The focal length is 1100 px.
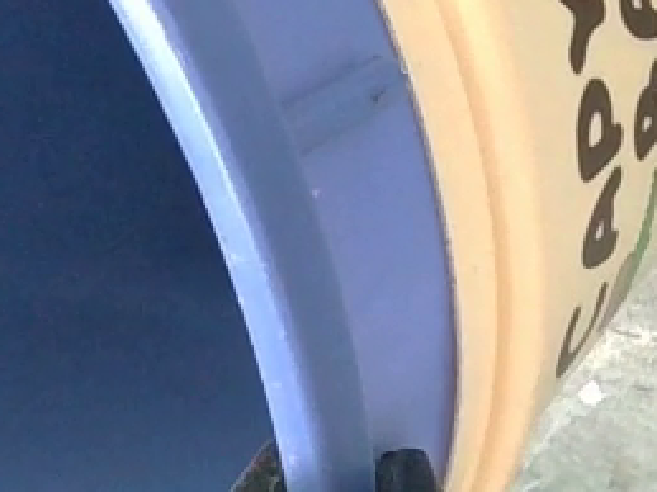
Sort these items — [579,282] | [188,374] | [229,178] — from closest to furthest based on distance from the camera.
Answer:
[229,178] < [579,282] < [188,374]

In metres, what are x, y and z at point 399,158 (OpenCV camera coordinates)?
(0.009, -0.010, 0.131)

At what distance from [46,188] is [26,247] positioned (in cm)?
1.6

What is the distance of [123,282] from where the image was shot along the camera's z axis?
11.39 inches

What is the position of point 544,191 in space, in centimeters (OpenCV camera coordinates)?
(3.0, -0.7, 15.1)

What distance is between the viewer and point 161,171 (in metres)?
0.289

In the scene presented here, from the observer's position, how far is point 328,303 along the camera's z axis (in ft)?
0.395

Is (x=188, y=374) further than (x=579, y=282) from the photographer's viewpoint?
Yes

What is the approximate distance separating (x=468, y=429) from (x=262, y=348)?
0.144 feet

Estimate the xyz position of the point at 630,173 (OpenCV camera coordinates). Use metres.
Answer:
(0.051, -0.012, 0.184)

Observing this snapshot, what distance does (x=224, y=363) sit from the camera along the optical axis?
278mm

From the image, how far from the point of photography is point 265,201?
0.115 metres

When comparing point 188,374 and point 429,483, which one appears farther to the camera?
point 188,374

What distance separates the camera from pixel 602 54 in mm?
167

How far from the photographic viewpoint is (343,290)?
0.405 ft

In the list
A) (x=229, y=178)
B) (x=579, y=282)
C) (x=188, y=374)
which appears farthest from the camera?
(x=188, y=374)

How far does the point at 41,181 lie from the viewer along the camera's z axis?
29.1 cm

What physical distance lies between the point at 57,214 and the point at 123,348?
3.9 cm

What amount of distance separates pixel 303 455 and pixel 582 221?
0.210ft

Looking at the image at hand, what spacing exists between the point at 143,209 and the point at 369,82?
172 millimetres

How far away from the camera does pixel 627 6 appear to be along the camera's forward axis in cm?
17.6

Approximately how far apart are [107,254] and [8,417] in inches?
1.90

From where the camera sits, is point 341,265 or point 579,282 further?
point 579,282
